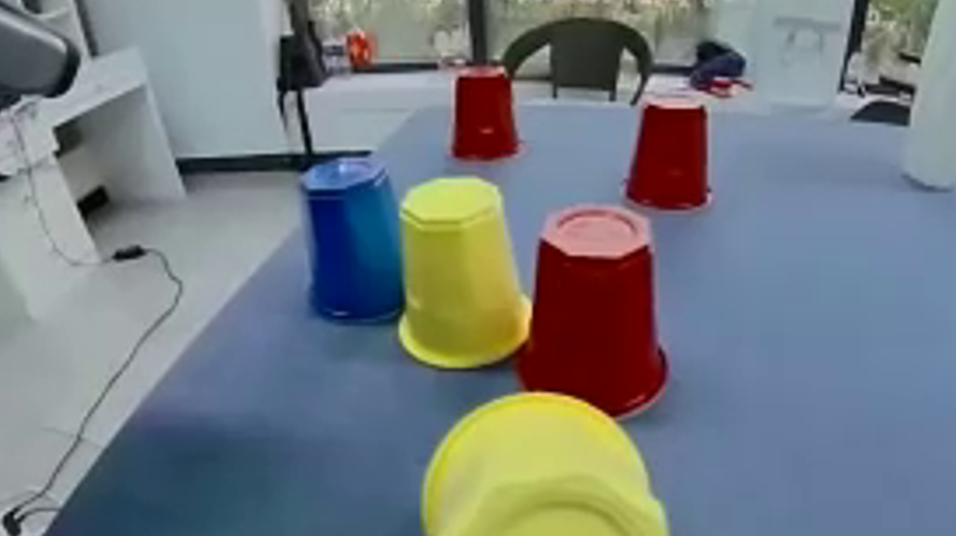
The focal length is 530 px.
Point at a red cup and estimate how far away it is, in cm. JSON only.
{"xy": [593, 334], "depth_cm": 21.4}
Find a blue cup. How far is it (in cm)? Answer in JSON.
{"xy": [351, 194], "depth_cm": 26.3}
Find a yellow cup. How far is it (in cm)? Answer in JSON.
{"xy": [544, 527], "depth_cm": 9.2}
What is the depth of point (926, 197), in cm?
42.5
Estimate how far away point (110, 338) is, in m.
1.434
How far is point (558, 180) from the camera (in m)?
0.444
